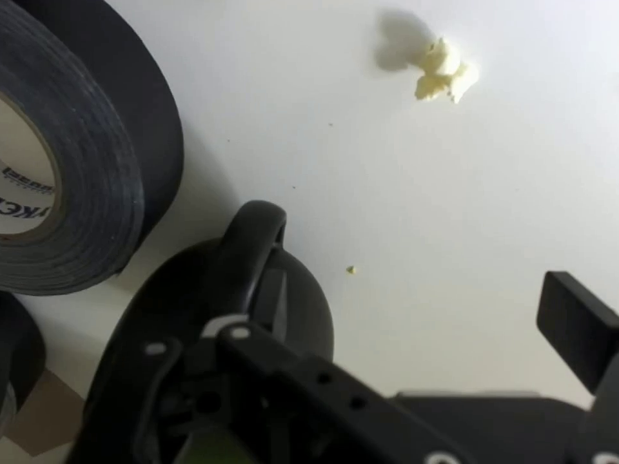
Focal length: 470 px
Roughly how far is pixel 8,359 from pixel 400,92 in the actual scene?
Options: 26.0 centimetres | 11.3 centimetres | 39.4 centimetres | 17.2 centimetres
26.0 centimetres
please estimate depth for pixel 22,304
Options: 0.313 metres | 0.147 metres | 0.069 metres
0.313 metres
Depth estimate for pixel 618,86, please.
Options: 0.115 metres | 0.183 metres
0.183 metres
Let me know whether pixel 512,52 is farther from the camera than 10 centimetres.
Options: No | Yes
Yes
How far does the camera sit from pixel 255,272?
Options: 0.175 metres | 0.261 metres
0.175 metres
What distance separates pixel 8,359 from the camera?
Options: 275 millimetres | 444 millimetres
275 millimetres
